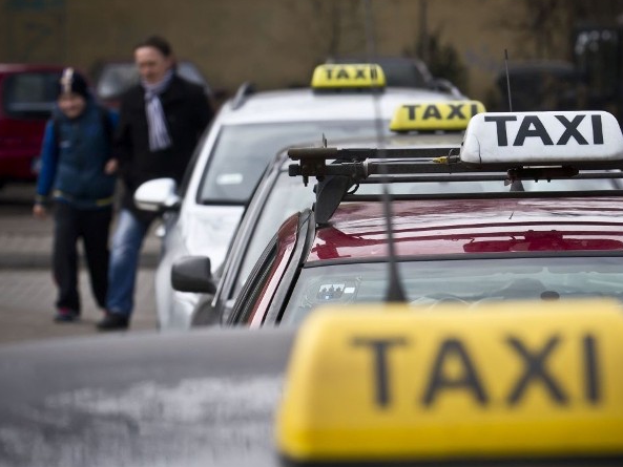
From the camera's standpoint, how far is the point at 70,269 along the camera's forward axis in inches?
849

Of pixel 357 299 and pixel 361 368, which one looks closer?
pixel 361 368

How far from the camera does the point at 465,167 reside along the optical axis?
24.7 feet

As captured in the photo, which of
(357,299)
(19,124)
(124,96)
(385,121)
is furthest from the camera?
(19,124)

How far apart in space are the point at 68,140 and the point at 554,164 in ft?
46.5

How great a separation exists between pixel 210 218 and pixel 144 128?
4.25 metres

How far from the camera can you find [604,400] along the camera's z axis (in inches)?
103

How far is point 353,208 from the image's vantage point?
319 inches

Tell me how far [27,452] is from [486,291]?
4.19 metres

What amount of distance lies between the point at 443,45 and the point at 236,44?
12.0 ft

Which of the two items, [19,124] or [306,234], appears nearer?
[306,234]

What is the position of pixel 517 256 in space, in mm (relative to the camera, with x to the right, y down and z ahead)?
(420, 47, 6816)

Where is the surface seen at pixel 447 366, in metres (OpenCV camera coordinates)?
(0.11, 0.11, 2.65)

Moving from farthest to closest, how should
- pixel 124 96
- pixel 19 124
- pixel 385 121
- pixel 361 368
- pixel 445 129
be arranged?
pixel 19 124
pixel 124 96
pixel 385 121
pixel 445 129
pixel 361 368

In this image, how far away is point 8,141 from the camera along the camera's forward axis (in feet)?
125

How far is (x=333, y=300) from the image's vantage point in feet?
23.1

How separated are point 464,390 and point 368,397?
0.08m

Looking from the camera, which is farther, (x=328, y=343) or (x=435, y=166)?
(x=435, y=166)

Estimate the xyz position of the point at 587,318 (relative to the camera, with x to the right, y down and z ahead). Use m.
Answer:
(0.22, 0.07, 2.72)

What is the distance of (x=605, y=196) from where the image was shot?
322 inches

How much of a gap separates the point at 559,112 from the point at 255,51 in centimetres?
5176

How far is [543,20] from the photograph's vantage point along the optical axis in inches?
2072

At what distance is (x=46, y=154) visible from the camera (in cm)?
2158
